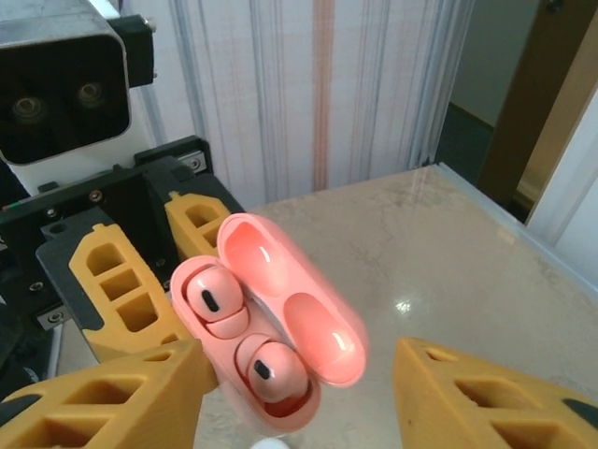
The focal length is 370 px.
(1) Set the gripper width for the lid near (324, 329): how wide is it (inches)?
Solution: 0.8 inches
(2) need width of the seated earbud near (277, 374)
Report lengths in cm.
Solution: 1.6 centimetres
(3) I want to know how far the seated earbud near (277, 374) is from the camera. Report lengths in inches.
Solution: 3.8 inches
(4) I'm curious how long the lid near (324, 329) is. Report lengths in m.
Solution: 0.060 metres
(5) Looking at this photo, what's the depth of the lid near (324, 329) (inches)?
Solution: 4.1 inches
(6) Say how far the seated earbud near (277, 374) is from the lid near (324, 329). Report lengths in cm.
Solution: 1.8 centimetres
